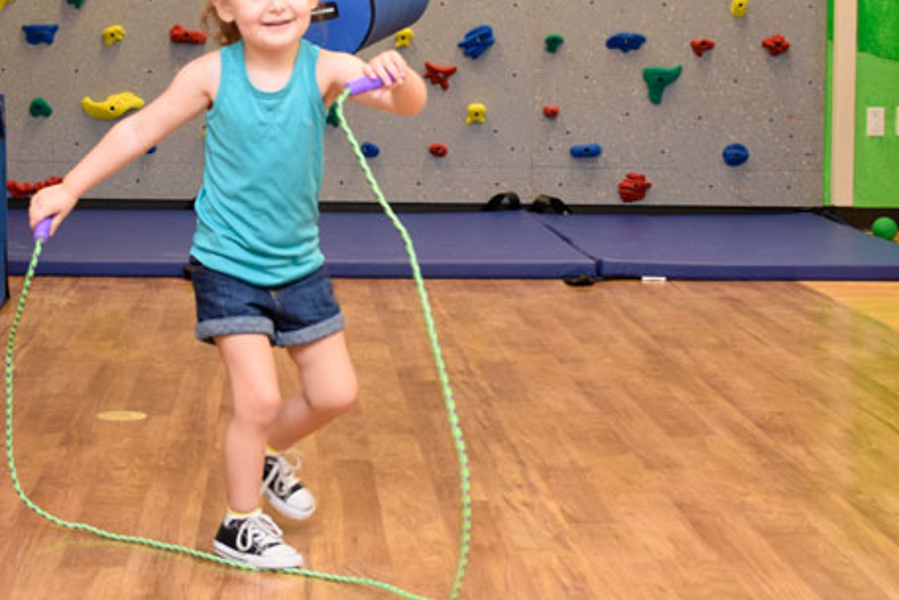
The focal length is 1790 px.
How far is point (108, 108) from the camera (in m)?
7.332
